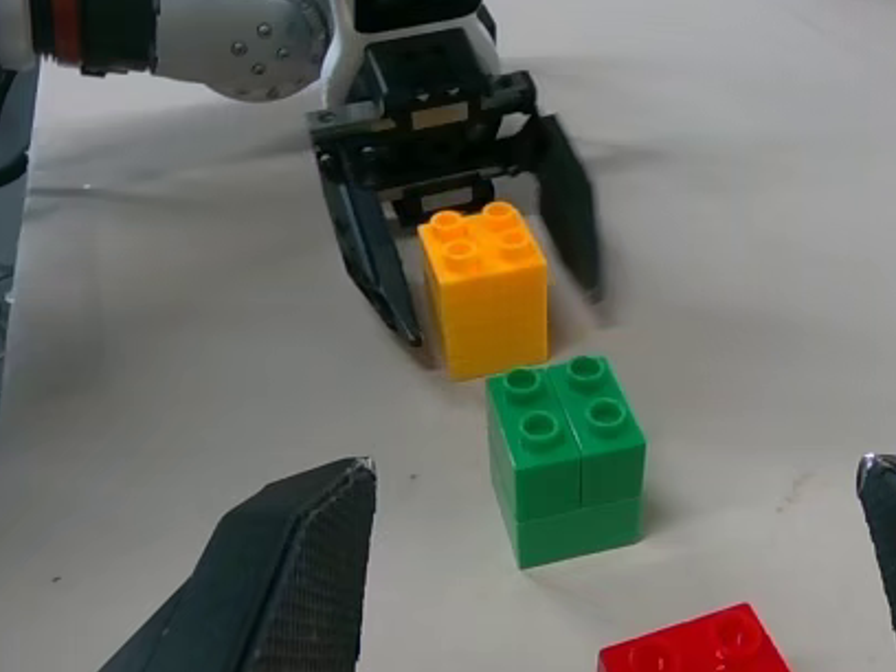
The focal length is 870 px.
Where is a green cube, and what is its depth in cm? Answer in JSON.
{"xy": [607, 433], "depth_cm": 19.2}
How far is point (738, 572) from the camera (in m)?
0.21
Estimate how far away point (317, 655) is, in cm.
7.9
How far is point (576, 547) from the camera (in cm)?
21.0
